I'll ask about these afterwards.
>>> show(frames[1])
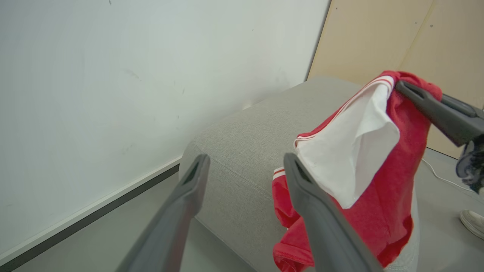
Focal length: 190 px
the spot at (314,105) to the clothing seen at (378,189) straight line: 0.48 m.
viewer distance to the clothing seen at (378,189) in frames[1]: 0.21 m.
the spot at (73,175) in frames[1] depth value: 0.49 m.
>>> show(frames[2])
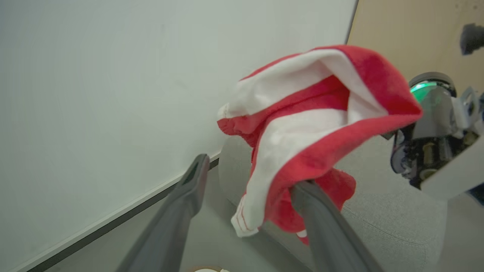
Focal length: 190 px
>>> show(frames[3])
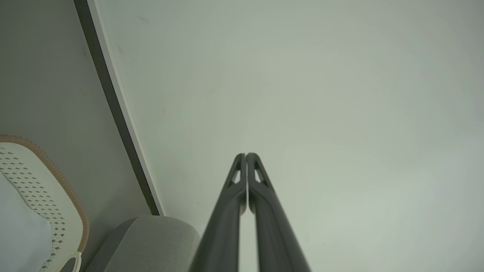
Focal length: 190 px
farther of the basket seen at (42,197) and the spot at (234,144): The spot at (234,144).
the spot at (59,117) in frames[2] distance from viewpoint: 0.43 m.
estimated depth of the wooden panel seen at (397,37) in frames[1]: 0.96 m.
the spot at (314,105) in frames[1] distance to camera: 0.64 m.
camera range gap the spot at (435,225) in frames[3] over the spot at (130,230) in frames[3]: 0.32 m.
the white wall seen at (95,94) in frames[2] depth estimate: 0.47 m.
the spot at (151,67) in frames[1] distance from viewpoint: 0.53 m.
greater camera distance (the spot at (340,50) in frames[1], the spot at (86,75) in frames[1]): The spot at (340,50) in frames[1].
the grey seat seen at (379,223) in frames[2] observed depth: 0.36 m.
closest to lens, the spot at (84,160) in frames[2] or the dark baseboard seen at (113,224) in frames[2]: The spot at (84,160) in frames[2].
